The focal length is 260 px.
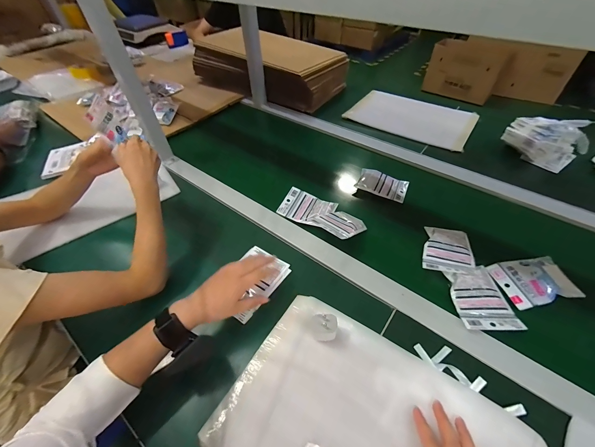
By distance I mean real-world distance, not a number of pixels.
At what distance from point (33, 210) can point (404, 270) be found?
0.814 metres

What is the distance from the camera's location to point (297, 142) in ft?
4.233

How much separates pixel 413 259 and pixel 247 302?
14.29 inches

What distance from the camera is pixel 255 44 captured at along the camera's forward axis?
89.3 centimetres

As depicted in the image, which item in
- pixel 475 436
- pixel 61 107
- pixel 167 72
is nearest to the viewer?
pixel 475 436

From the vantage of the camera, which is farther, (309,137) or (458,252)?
(309,137)

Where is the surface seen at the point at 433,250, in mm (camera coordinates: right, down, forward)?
(291, 58, 563)

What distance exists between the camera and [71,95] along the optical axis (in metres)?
1.114

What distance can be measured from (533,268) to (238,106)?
41.54 inches

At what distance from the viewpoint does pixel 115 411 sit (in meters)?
0.350

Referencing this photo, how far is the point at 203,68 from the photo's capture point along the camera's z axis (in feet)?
3.715

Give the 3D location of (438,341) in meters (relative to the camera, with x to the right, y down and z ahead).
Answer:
(0.241, 0.201, 0.448)

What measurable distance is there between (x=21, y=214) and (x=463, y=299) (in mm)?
915

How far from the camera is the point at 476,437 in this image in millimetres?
365

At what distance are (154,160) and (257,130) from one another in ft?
2.420

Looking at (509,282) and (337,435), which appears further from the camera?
(509,282)

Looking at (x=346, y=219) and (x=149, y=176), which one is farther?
(x=346, y=219)

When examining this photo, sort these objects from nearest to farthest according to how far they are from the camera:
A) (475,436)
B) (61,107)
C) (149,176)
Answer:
(475,436) → (149,176) → (61,107)

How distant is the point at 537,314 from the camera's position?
496mm

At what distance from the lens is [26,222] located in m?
0.583

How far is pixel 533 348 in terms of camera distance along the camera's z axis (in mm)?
483

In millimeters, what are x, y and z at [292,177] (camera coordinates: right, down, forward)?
(-24, -239, 1361)

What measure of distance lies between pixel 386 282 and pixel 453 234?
0.189 m
